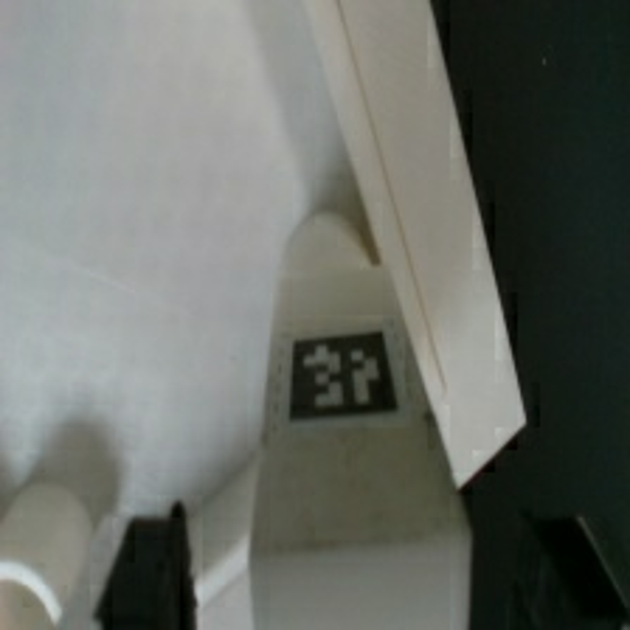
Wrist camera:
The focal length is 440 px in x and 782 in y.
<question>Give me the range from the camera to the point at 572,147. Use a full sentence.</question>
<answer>The point at 572,147 appears at a camera distance of 15.5 centimeters.</answer>
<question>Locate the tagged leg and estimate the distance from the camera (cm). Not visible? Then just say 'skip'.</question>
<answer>344,451, 7.4 centimeters</answer>
